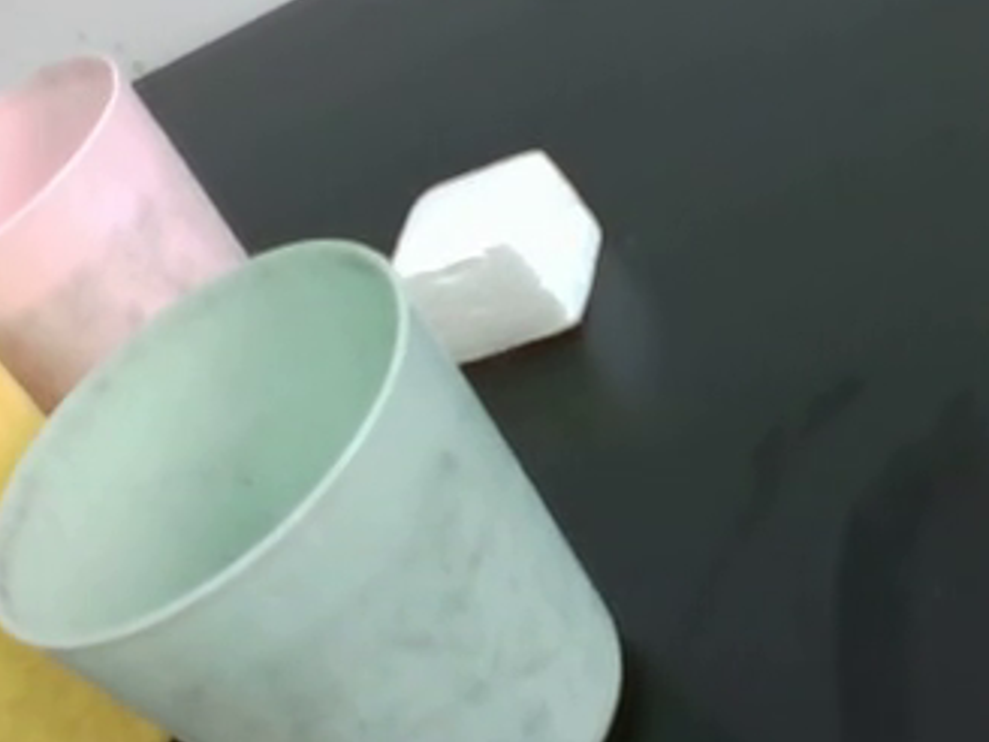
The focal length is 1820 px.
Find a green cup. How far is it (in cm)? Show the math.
Pixel: (372, 662)
Edges: (139, 710), (514, 456)
Span in pixels = √((514 - 139)² + (710 - 456)²) = 453 px
Physical span ≈ 6.8 cm
Distance from the camera = focal length · physical span / span in pixels = 1820 · 6.8 / 453 = 27.3 cm
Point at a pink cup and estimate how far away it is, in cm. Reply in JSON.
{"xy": [49, 218], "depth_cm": 37.9}
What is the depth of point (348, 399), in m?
0.314
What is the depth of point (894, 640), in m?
0.289
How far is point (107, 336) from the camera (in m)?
0.395
